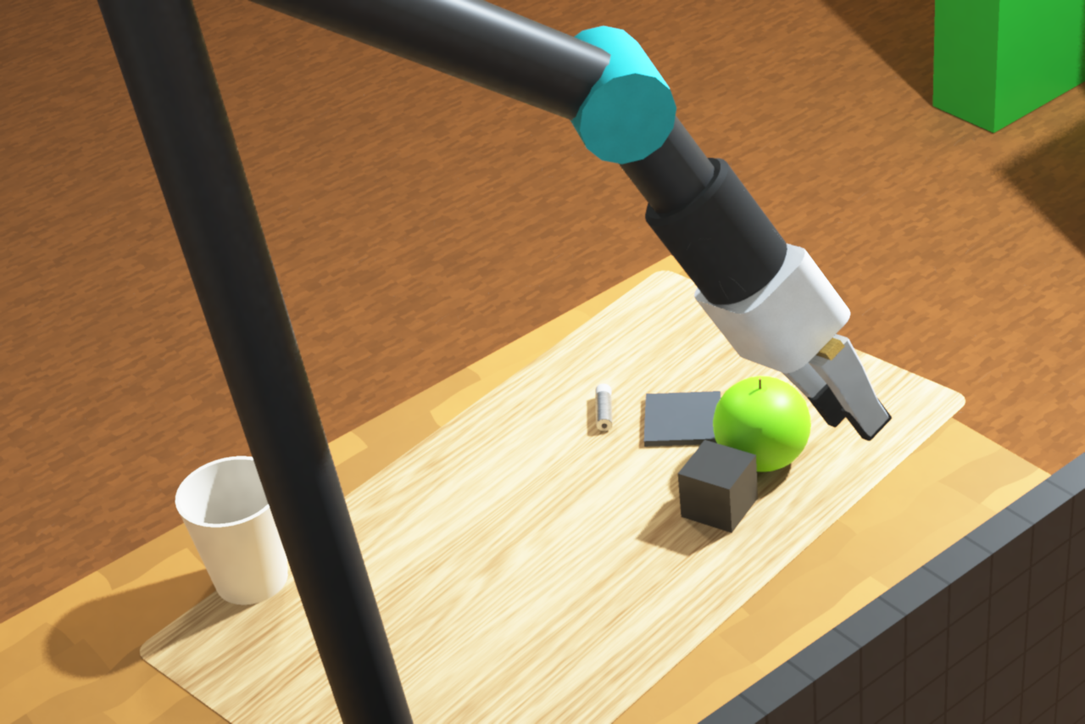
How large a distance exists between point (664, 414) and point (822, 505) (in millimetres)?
176

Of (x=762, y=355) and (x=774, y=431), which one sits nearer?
(x=762, y=355)

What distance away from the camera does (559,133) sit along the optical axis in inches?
137.85

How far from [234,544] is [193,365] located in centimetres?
157.1

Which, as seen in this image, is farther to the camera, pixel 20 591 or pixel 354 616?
pixel 20 591

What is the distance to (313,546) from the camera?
43.03 inches

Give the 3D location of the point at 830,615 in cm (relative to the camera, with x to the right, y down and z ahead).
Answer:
(22.0, 19.4, 148.5)

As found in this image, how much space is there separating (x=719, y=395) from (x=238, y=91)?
224.6 centimetres

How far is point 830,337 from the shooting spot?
1114 mm

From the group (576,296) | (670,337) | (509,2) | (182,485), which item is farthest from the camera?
(509,2)

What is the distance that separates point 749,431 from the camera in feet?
5.18

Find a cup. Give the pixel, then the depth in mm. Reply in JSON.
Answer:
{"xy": [236, 547], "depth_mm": 1511}

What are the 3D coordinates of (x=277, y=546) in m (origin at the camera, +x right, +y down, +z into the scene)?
(-0.210, 0.146, 1.540)

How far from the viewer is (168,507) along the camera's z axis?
9.097ft

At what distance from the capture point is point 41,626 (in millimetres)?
1564

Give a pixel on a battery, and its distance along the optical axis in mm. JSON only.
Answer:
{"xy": [603, 408], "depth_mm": 1692}

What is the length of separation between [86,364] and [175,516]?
0.43m

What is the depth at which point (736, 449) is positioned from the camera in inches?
62.18

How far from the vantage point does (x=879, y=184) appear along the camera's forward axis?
3260mm
